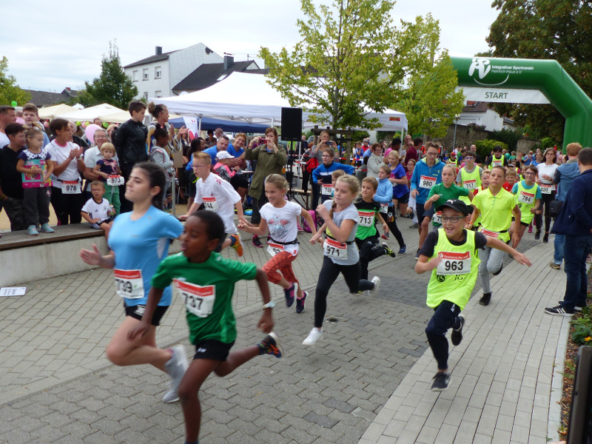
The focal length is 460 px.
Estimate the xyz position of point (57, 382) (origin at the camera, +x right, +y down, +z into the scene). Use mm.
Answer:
(-2114, 1419, 4047)

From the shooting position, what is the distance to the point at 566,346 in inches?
201

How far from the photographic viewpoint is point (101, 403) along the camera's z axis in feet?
12.1

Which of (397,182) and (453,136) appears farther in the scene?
(453,136)

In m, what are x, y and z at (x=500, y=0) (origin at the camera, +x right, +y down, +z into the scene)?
(15.09, -16.35, 33.69)

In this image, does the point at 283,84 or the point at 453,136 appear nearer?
the point at 283,84

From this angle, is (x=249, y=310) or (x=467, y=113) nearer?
(x=249, y=310)

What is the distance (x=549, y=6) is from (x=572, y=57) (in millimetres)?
3584

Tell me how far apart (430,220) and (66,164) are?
6.47 meters

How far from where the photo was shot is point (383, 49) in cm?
1348

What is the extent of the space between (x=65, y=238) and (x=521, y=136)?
55517 millimetres

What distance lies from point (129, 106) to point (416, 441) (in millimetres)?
6718

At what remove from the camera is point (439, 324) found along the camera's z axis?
153 inches

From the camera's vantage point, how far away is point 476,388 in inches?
162

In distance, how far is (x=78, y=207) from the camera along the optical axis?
8.09m

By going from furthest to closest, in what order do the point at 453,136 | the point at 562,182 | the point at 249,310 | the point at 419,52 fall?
the point at 453,136 > the point at 419,52 > the point at 562,182 > the point at 249,310

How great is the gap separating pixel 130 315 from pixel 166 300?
11.5 inches

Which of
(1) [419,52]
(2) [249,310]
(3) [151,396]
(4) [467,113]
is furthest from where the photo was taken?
(4) [467,113]

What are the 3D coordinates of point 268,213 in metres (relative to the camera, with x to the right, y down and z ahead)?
(-0.33, -0.10, 5.46)

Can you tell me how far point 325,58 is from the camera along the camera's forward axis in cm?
1332

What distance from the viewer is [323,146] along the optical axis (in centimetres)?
1105

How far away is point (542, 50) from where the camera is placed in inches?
1177

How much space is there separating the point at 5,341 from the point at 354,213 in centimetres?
394
